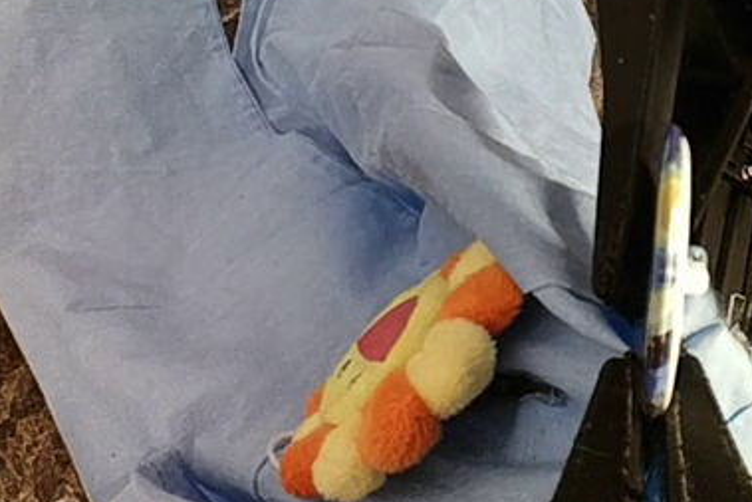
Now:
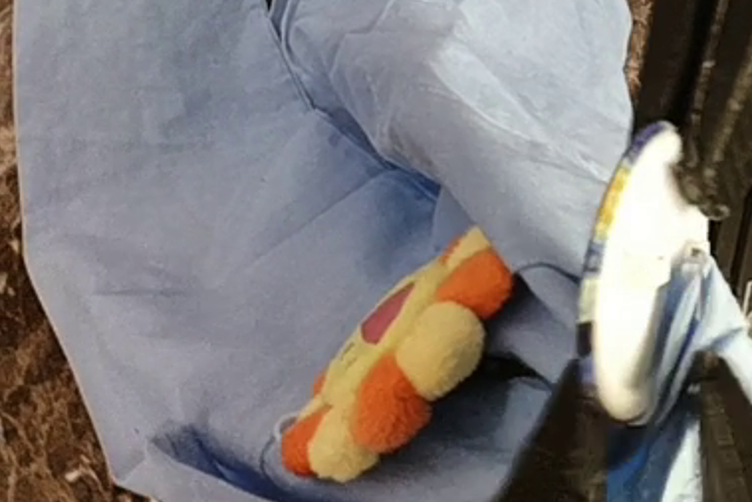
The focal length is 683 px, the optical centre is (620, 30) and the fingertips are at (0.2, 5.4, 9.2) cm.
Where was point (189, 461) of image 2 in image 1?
[175, 490]
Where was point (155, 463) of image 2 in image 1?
[140, 493]
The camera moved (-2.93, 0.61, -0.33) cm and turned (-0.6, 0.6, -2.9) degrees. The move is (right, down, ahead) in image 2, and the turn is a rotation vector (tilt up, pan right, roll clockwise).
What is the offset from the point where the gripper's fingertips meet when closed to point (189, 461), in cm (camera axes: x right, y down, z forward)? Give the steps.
In image 1: (175, 490)
Lens distortion: too large to triangulate
Depth by eye ≈ 20.4 cm
Right of the camera ≈ -18.0 cm
Down from the camera ≈ 17.9 cm
From the fingertips = (right, down, depth) - fingertips = (-18.0, 17.9, 20.4) - (0.2, 5.4, 9.2) = (-18.2, 12.5, 11.2) cm
Between the fingers? no
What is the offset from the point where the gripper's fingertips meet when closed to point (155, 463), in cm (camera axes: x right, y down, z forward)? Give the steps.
In image 1: (140, 493)
Lens distortion: too large to triangulate
Depth by eye ≈ 19.8 cm
Right of the camera ≈ -19.5 cm
Down from the camera ≈ 18.1 cm
From the fingertips = (right, down, depth) - fingertips = (-19.5, 18.1, 19.8) - (0.2, 5.4, 9.2) = (-19.7, 12.7, 10.6) cm
Between the fingers? no
